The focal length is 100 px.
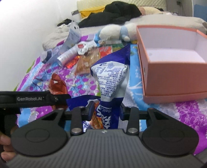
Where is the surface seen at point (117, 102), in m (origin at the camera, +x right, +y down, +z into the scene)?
(0.016, 0.029, 0.120)

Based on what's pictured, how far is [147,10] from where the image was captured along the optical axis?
86.9 cm

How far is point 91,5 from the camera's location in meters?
1.446

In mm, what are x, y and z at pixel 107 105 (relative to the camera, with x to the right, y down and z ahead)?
(3, 32, 119)

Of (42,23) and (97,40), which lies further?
(42,23)

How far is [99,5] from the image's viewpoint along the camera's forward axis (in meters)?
1.436

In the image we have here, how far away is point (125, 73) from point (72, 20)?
2.230m

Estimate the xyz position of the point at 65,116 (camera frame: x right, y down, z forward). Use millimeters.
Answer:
(-39, 36, 84)

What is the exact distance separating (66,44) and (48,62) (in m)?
0.146

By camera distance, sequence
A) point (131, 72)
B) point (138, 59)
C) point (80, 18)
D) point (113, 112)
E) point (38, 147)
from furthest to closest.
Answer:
point (80, 18) > point (138, 59) > point (131, 72) > point (113, 112) > point (38, 147)

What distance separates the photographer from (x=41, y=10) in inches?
41.67

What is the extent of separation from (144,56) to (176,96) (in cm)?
12.2

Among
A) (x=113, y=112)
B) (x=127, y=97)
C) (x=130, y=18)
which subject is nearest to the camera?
(x=113, y=112)

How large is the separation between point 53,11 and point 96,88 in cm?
206.7

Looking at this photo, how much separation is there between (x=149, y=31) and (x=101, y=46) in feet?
0.788

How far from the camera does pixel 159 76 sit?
155mm

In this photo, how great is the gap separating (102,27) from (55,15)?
156.3 centimetres

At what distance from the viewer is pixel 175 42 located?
34.3 cm

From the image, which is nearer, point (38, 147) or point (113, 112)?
point (38, 147)

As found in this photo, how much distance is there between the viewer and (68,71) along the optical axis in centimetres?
40.0

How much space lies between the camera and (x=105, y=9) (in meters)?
0.797

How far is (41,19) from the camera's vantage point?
43.38 inches

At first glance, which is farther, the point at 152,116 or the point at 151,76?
the point at 151,76
